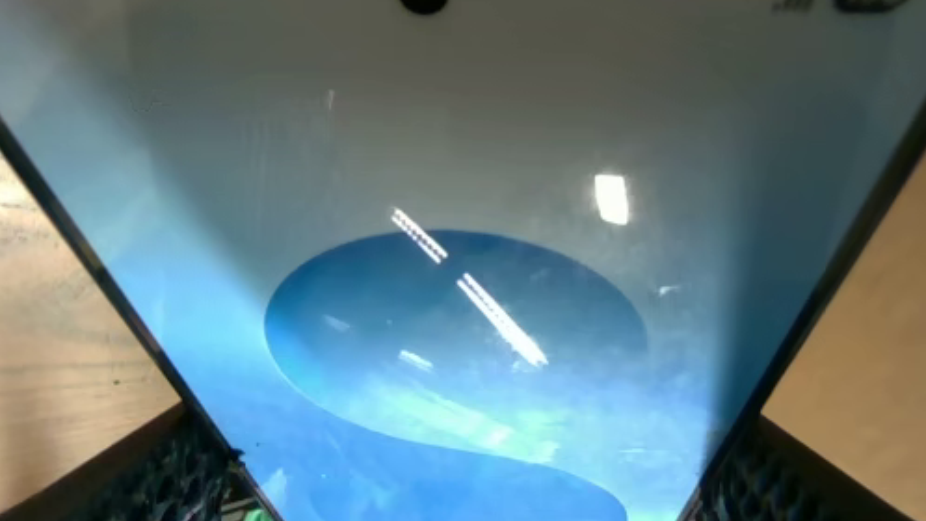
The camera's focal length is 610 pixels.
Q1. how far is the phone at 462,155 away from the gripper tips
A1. approx 5.5 cm

